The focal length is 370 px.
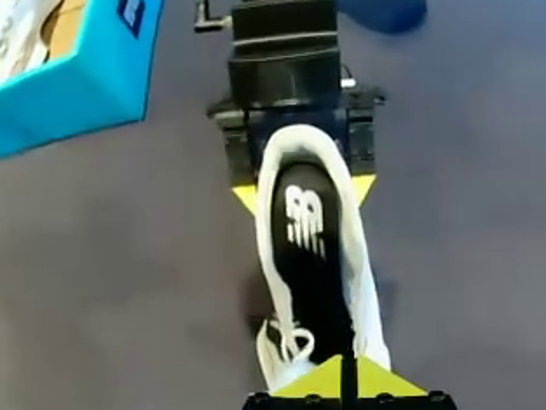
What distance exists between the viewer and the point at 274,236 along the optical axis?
29.6 centimetres

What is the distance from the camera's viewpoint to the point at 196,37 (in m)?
0.403

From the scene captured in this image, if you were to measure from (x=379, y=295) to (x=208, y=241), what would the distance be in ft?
0.558

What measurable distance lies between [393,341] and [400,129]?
8.20 inches

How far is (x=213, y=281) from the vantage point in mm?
346

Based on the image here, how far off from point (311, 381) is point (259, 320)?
24.6 centimetres

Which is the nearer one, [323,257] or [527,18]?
[323,257]

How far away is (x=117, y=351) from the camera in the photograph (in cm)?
34.6

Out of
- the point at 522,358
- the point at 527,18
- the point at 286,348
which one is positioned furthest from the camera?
the point at 527,18

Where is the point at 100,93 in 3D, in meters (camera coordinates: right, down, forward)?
(-0.171, -0.105, 0.317)

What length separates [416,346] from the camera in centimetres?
30.9

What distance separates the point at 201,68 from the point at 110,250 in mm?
218

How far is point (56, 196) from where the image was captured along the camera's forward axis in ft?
1.275

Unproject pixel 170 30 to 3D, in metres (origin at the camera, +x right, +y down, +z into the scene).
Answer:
(-0.136, -0.212, 0.410)

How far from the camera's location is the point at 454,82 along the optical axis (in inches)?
13.89

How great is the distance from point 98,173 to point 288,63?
28.7 cm

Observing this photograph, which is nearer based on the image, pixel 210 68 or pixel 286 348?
pixel 286 348

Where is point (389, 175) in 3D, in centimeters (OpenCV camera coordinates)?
(11.2, -2.9, 34.3)

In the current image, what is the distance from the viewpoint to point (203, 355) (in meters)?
0.334

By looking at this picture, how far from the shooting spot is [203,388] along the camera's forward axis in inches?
12.92

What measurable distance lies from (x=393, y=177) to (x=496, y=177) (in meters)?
0.112

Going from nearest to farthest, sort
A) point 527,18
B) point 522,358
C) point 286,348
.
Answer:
point 286,348 < point 522,358 < point 527,18

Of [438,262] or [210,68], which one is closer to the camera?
[438,262]
